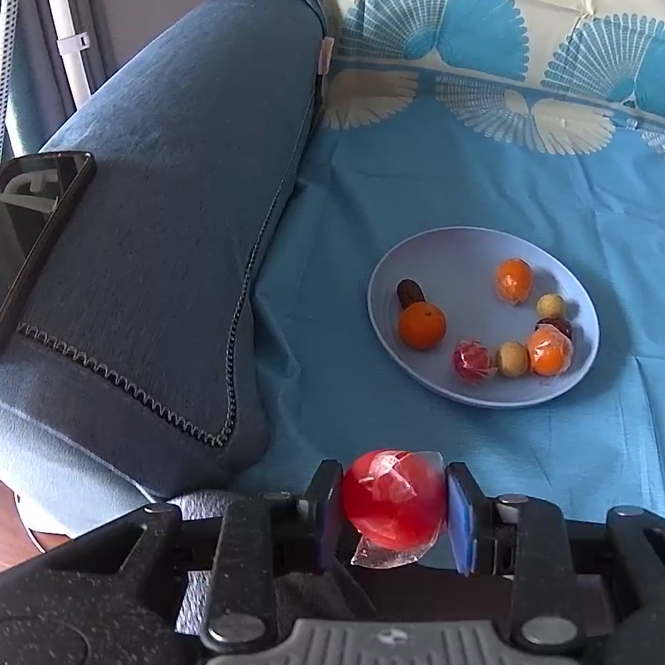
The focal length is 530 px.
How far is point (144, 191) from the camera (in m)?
0.305
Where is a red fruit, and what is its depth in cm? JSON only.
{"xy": [393, 495], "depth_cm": 13.2}
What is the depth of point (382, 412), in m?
0.391
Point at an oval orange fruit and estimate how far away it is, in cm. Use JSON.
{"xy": [421, 321], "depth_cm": 41.8}
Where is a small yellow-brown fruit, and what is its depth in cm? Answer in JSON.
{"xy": [512, 356], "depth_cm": 41.2}
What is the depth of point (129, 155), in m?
0.315
